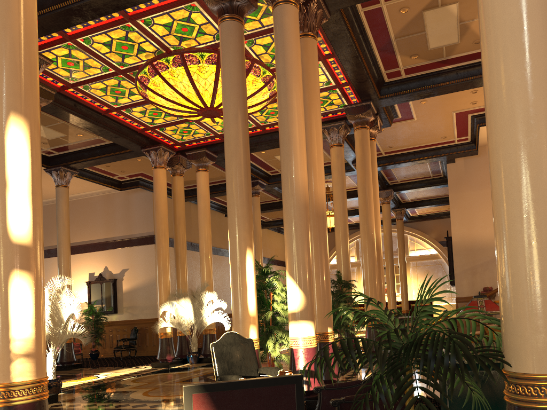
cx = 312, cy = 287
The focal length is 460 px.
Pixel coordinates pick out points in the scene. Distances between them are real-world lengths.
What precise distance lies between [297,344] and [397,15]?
19.6ft

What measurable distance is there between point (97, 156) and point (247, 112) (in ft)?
27.6

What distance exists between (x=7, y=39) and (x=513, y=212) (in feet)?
11.1

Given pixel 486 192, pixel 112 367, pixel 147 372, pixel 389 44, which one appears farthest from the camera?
pixel 486 192

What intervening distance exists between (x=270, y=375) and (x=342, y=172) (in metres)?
8.03

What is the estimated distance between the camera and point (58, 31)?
7.30 metres

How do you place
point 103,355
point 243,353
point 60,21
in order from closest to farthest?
point 243,353 < point 60,21 < point 103,355

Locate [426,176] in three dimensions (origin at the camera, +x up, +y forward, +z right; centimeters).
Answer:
(439, 1841, 456)

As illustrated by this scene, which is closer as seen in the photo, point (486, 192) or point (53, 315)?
point (53, 315)

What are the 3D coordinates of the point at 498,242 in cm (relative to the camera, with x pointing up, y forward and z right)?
(21, 214, 86)

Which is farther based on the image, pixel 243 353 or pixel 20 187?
pixel 243 353

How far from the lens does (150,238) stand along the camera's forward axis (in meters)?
16.8

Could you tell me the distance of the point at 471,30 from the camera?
8.58 metres

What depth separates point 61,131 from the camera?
1179 centimetres

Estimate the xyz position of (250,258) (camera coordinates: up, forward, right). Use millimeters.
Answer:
(395, 6314, -819)

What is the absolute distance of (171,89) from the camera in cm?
918

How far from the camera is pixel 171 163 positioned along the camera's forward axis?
13162 millimetres

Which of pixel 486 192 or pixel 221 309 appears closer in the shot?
pixel 486 192

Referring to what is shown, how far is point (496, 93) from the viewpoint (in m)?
2.10

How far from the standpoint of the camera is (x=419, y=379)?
80.3 inches

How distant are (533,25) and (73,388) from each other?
386 inches

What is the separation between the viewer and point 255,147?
13.0 m

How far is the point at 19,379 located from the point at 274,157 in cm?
1278
